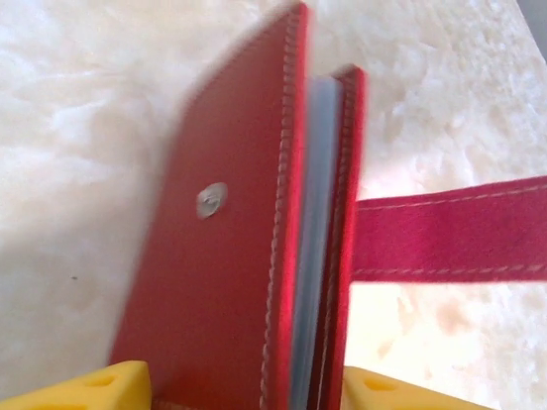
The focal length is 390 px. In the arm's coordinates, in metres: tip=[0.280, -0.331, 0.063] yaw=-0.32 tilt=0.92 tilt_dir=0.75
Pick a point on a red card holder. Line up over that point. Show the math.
Red card holder: at (224, 297)
Going straight down, the gripper lands at: (240, 383)
Offset right in the image ≈ -0.009 m
Offset up in the image ≈ 0.018 m
Image right, in the arm's axes = (cos(yaw), sin(yaw)) = (cos(-0.32), sin(-0.32)) = (0.949, -0.315)
Image up, in the arm's axes = (-sin(yaw), cos(yaw)) = (0.315, 0.949)
Move = offset right × image right + offset up × image up = -0.009 × (0.949, -0.315) + 0.018 × (0.315, 0.949) = (-0.003, 0.020) m
New position = tip + move = (0.280, -0.331) + (-0.003, 0.020) = (0.277, -0.311) m
Length of the move = √((-0.003)² + 0.020²) = 0.02022 m
Already lined up (within 0.02 m)? 0.02022 ≥ 0.02, so no
